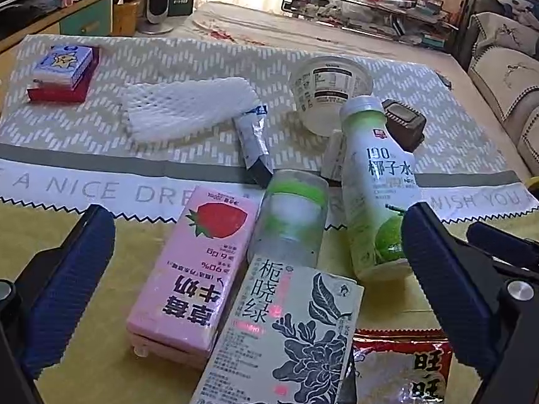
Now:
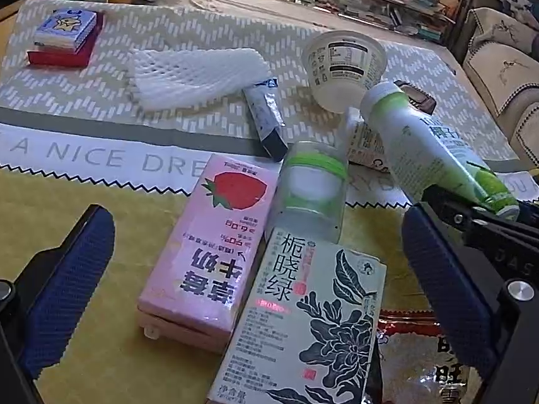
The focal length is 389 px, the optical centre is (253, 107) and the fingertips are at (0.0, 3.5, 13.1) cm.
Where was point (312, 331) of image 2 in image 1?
[286, 350]
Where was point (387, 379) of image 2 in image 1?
[362, 394]
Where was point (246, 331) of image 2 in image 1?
[223, 351]
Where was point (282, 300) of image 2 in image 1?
[259, 322]
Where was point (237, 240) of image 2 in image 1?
[216, 267]
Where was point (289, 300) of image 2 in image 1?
[265, 322]
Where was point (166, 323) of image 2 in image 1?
[152, 343]
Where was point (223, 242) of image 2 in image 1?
[203, 269]
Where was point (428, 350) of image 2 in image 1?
[404, 368]
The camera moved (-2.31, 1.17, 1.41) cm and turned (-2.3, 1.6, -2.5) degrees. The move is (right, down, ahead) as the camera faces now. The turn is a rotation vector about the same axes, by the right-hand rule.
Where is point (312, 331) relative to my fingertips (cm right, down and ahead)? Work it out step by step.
Match in image 1: (286, 350)
Lens distortion: too large to triangulate
Estimated depth ≈ 17.1 cm
Right of the camera ≈ 3.0 cm
Down from the camera ≈ 11.3 cm
Offset = (right, down, depth) - fingertips = (3.0, 11.3, 17.1) - (0.0, 3.5, 13.1) = (3.0, 7.8, 4.0) cm
Between the fingers? no
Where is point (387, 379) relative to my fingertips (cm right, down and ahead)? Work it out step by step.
Match in image 1: (362, 394)
Lens distortion: too large to triangulate
Estimated depth ≈ 16.6 cm
Right of the camera ≈ 7.4 cm
Down from the camera ≈ 15.0 cm
Offset = (right, down, depth) - fingertips = (7.4, 15.0, 16.6) - (0.0, 3.5, 13.1) = (7.4, 11.5, 3.5) cm
Between the fingers? no
